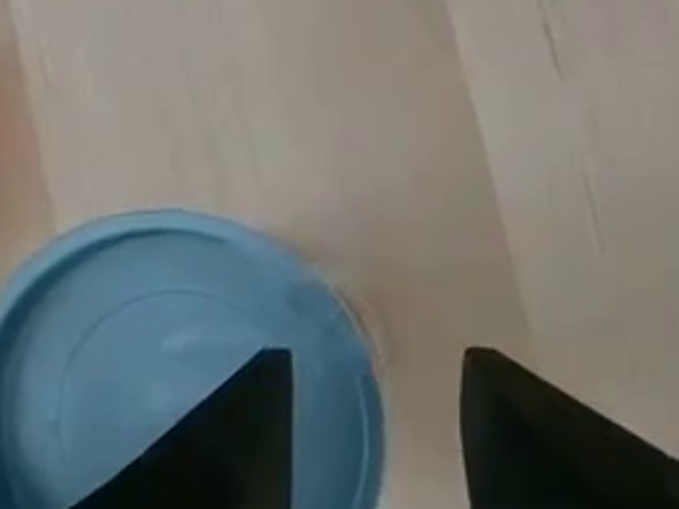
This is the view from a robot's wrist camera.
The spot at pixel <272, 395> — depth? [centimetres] It's roughly 9 cm from the lens.
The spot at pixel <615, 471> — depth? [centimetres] It's roughly 7 cm from the lens.
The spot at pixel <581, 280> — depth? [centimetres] It's roughly 17 cm from the lens.
